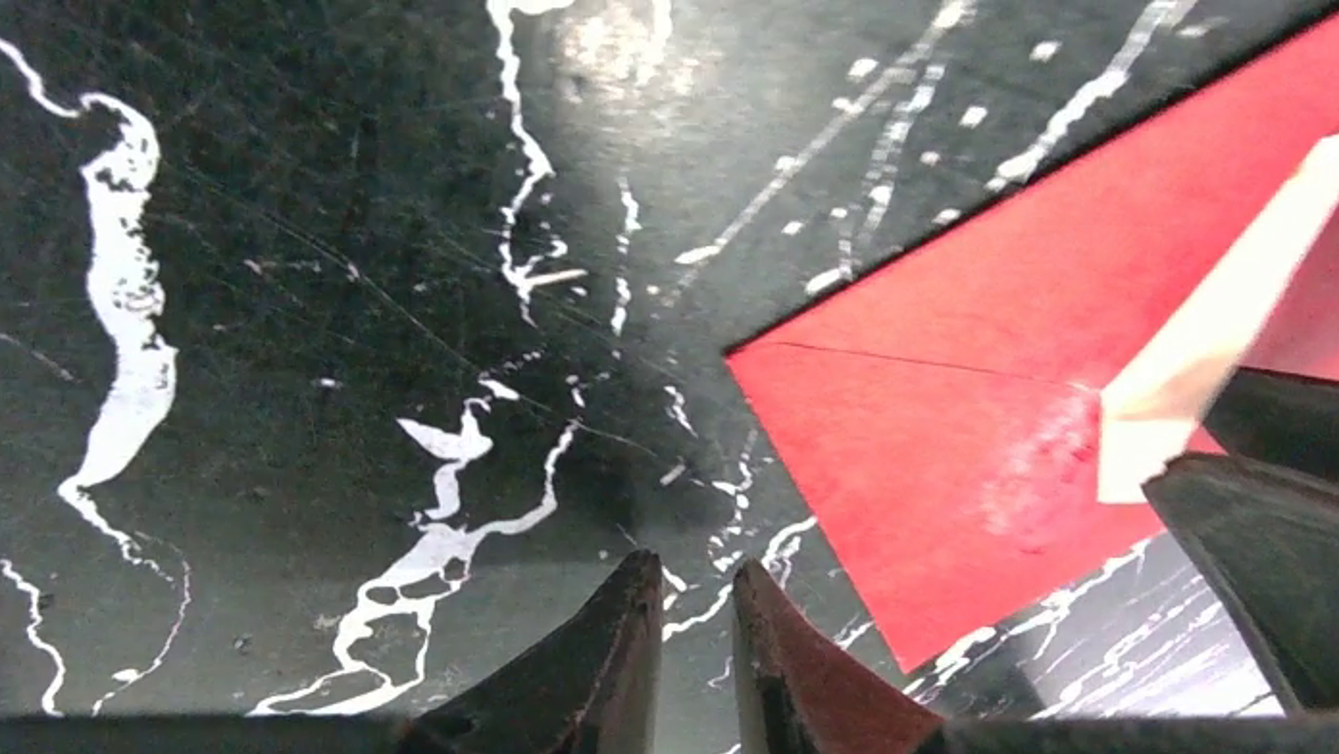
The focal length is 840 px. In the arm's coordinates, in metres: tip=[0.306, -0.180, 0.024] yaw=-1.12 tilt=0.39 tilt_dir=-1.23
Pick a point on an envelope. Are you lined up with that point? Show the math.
Envelope: pixel (922, 389)
Spot straight below the gripper: (678, 536)
Error right in the image ~ 0.043 m
Error up in the image ~ 0.025 m
Image right, in the arm's axes = (cos(yaw), sin(yaw)) = (cos(-1.12), sin(-1.12)) = (0.436, -0.900)
Image up, in the arm's axes = (-sin(yaw), cos(yaw)) = (0.900, 0.436)
Move = error right * image right + error up * image up = 0.043 * (0.436, -0.900) + 0.025 * (0.900, 0.436) = (0.041, -0.028) m
New position = tip + move = (0.306, -0.180) + (0.041, -0.028) = (0.347, -0.208) m
Distance to move = sqrt(0.041**2 + (-0.028)**2) = 0.050 m
Lined up (within 0.02 m)? 0.050 >= 0.02, so no
